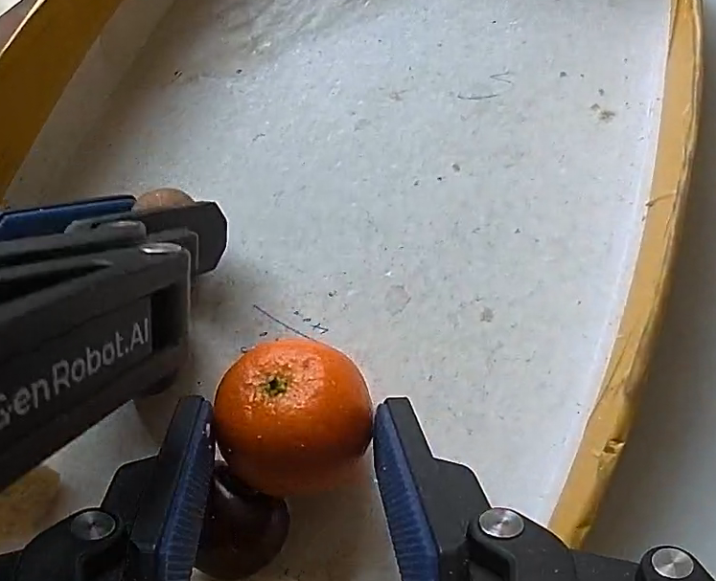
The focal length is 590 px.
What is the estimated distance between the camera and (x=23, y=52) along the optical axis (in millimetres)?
155

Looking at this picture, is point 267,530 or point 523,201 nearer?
point 267,530

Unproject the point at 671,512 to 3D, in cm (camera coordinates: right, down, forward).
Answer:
(7.9, 5.5, 12.5)

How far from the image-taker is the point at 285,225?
6.51 inches

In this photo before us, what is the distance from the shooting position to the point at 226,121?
18.2 centimetres

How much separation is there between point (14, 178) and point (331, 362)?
0.126 metres

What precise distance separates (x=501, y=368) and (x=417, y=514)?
0.063m

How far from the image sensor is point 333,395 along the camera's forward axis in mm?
118

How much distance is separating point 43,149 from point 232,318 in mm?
91

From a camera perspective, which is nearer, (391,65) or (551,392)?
(551,392)

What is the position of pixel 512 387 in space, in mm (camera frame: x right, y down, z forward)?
(38, 24, 140)

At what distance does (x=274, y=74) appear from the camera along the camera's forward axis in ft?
0.608

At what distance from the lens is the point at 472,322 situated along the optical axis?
14.7 centimetres

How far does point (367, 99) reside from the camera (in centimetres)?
17.6

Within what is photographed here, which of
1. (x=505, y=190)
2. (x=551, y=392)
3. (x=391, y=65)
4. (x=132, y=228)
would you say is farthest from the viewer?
(x=391, y=65)

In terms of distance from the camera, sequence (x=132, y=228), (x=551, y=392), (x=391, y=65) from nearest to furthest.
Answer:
(x=132, y=228)
(x=551, y=392)
(x=391, y=65)

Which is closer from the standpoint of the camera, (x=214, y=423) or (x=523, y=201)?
(x=214, y=423)

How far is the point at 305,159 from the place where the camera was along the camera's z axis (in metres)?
0.172

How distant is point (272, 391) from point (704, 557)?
115mm

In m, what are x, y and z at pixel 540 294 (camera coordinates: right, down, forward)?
(0.047, 0.001, 0.146)

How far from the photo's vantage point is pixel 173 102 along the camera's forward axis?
0.614 ft

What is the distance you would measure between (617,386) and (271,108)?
0.433 feet

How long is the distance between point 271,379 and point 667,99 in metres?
0.127
